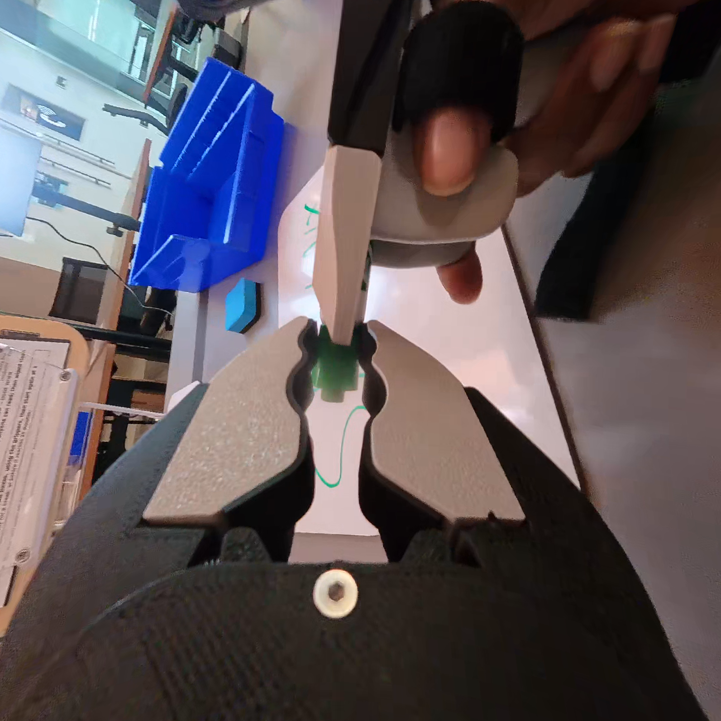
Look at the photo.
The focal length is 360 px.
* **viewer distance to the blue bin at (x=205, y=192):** 62.2 cm.
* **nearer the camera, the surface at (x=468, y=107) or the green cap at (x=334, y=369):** The surface at (x=468, y=107).
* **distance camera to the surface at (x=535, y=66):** 11.4 cm.
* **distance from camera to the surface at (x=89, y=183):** 431.9 cm.
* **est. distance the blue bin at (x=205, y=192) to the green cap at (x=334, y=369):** 64.5 cm.
